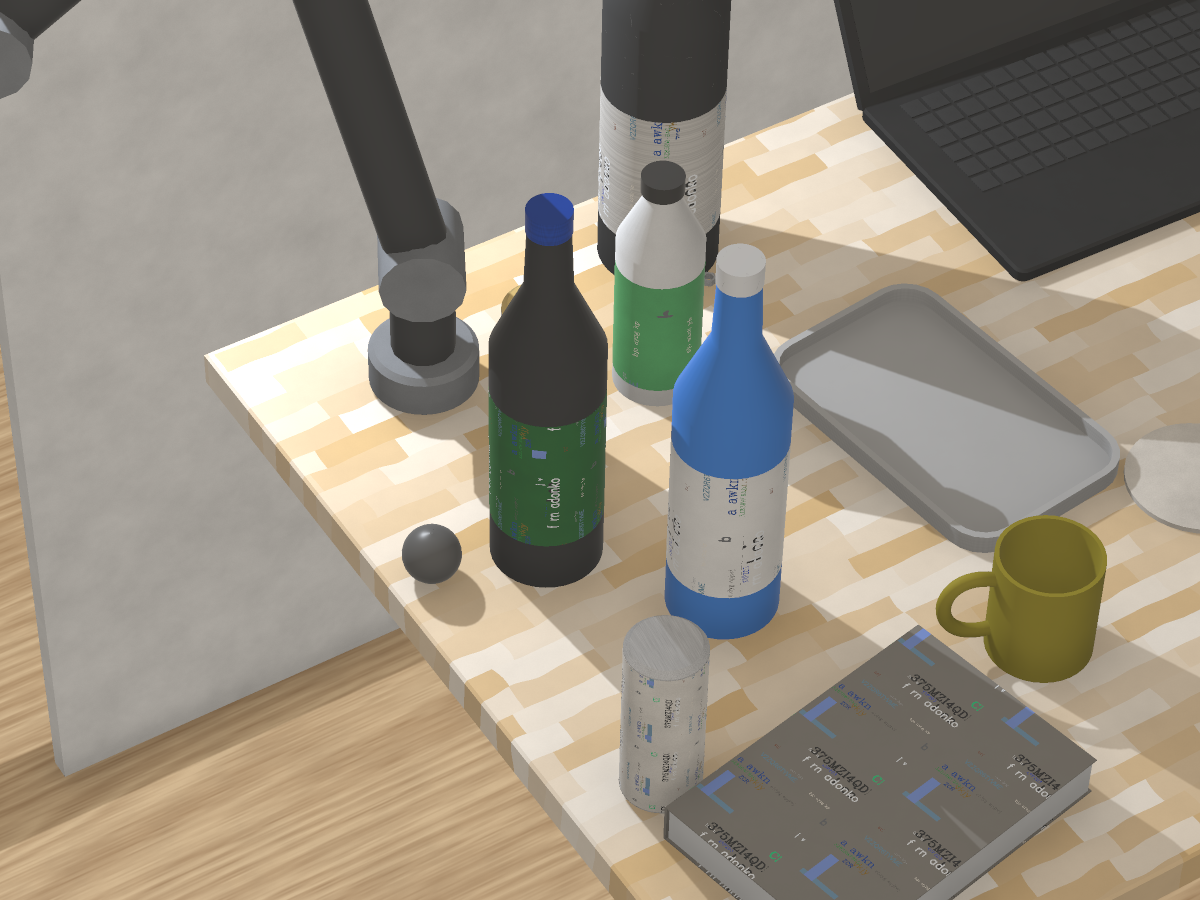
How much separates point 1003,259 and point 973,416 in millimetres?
158

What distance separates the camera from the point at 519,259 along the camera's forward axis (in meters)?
2.762

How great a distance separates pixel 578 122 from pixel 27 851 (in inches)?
31.97

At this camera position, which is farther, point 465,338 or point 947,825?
point 465,338

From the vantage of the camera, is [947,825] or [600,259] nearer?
[947,825]

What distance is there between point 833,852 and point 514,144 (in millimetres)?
1071

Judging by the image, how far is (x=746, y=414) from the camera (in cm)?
236.9

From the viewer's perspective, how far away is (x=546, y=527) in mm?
2495

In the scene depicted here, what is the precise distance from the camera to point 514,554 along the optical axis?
2523 millimetres

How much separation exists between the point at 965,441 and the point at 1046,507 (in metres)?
0.089

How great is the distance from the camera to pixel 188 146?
305.1 cm

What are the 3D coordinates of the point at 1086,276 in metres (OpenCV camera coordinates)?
(0.350, -0.125, 2.759)

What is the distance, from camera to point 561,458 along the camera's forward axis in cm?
245.1

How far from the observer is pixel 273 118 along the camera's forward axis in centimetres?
308.4

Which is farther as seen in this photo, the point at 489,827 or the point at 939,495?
the point at 489,827

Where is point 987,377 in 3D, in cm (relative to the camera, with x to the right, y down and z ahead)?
(27.1, -5.1, 268.0)

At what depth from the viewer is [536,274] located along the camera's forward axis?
93.31 inches
